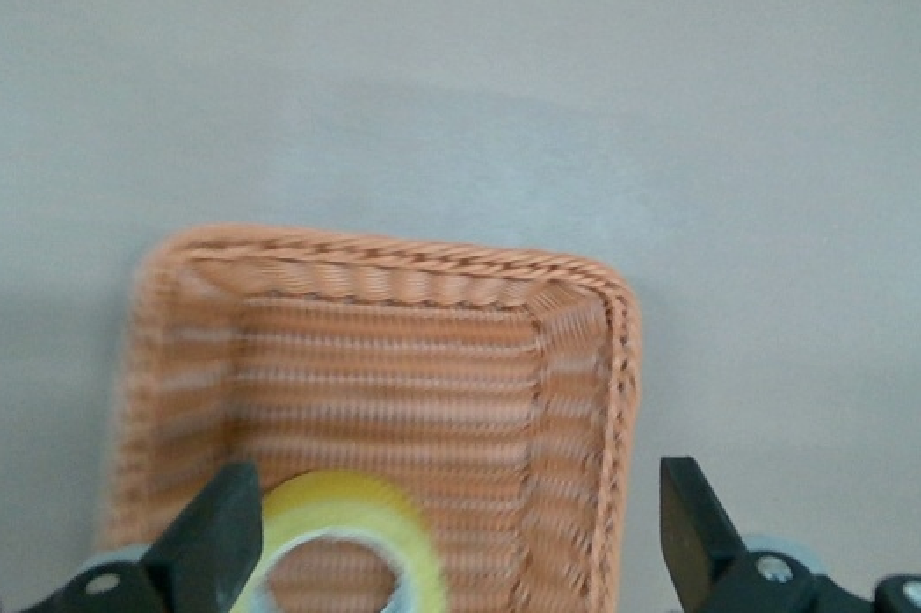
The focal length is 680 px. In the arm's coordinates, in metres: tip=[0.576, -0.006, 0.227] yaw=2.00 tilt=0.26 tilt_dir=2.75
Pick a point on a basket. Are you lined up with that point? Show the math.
Basket: pixel (456, 371)
Going straight down, the gripper lands at: (407, 353)
Offset right in the image ≈ 0.028 m
Offset up in the image ≈ -0.012 m
Image right, in the arm's axes = (cos(yaw), sin(yaw)) = (cos(2.00), sin(2.00)) = (-0.416, 0.909)
Image up, in the arm's axes = (-sin(yaw), cos(yaw)) = (-0.909, -0.416)
Move = offset right × image right + offset up × image up = 0.028 × (-0.416, 0.909) + (-0.012) × (-0.909, -0.416) = (-0.001, 0.030) m
New position = tip + move = (0.576, -0.006) + (-0.001, 0.030) = (0.575, 0.024) m
Length of the move = √((-0.001)² + 0.030²) = 0.030 m
Lined up (within 0.02 m)? 0.030 ≥ 0.02, so no
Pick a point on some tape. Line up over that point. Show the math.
Tape: pixel (362, 510)
Going straight down, the gripper lands at: (407, 353)
Offset right in the image ≈ -0.025 m
Offset up in the image ≈ -0.074 m
Image right, in the arm's axes = (cos(yaw), sin(yaw)) = (cos(2.00), sin(2.00)) = (-0.416, 0.909)
Image up, in the arm's axes = (-sin(yaw), cos(yaw)) = (-0.909, -0.416)
Move = offset right × image right + offset up × image up = -0.025 × (-0.416, 0.909) + (-0.074) × (-0.909, -0.416) = (0.078, 0.008) m
New position = tip + move = (0.576, -0.006) + (0.078, 0.008) = (0.654, 0.002) m
Length of the move = √(0.078² + 0.008²) = 0.078 m
Lined up to begin with (within 0.02 m)? 0.078 ≥ 0.02, so no
